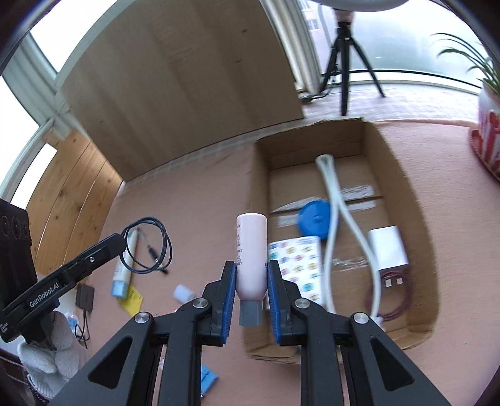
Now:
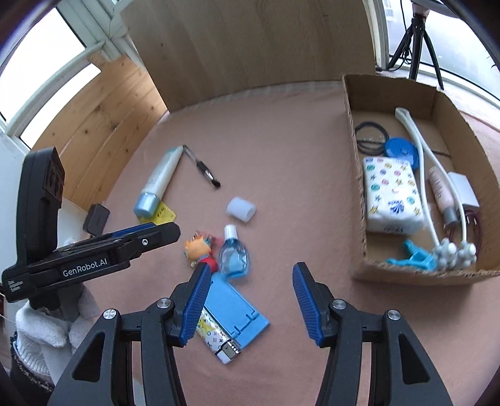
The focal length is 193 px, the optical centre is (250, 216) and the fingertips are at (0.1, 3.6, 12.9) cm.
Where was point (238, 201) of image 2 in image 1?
[181, 288]
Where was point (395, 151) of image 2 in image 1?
[307, 221]
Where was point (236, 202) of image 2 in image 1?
[179, 289]
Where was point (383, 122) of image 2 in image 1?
[303, 180]
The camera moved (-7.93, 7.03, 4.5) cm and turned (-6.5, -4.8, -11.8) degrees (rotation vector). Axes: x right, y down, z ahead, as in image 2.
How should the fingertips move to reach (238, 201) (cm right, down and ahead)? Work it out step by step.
Same point in image 1: (181, 288)
Lens distortion: too large to triangulate
Depth ≈ 21.5 cm
Right of the camera = (x - centre x) · depth / focal length = (238 - 250) · 21.5 / 193 = -1.3 cm
Down from the camera = (y - centre y) · depth / focal length = (201 - 216) · 21.5 / 193 = -1.7 cm
From the fingertips = (right, down, depth) - fingertips = (-1.3, -1.7, 21.5) - (0.1, 3.6, 12.9) = (-1.4, -5.3, 8.6) cm
Is that point where the fingertips would close? no
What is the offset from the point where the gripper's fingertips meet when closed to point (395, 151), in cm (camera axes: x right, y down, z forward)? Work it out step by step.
Same point in image 1: (307, 221)
Lens distortion: too large to triangulate
Depth ≈ 16.2 cm
Right of the camera ≈ 16.2 cm
Down from the camera ≈ -7.3 cm
From the fingertips = (right, down, depth) - fingertips = (16.2, -7.3, 16.2) - (0.1, 3.6, 12.9) = (16.1, -10.9, 3.3) cm
Is that point where the fingertips would close? no
